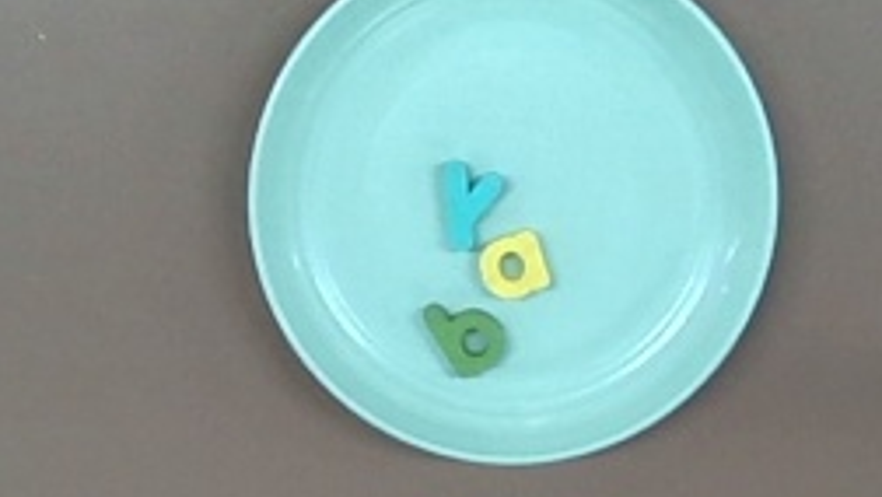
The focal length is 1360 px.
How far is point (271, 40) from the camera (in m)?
0.518
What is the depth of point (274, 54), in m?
0.520
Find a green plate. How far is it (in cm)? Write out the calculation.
Position in the image: (533, 61)
Endpoints: (250, 199), (775, 199)
Size in pixels = 775 − 250 = 525 px
Real size ≈ 19.7 cm
Depth = focal length × real size / size in pixels = 1360 × 19.7 / 525 = 51.0 cm
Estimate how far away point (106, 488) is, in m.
0.562
